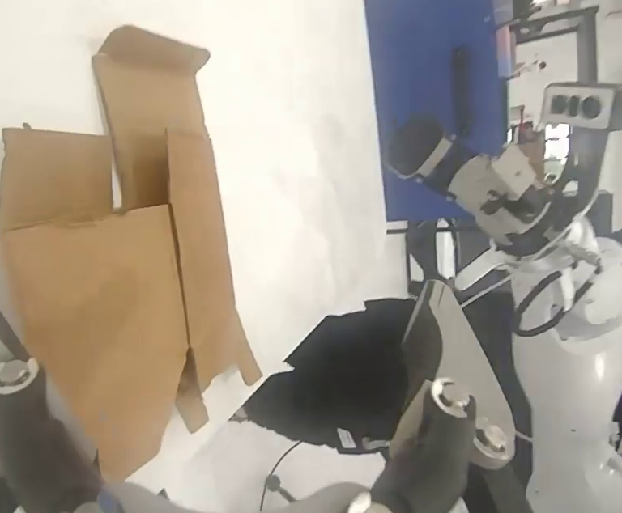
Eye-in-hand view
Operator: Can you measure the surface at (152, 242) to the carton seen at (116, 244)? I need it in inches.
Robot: 0.8 inches
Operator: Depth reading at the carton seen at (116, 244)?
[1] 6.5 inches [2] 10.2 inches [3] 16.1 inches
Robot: 1
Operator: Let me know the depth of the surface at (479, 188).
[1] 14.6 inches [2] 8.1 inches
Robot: 1
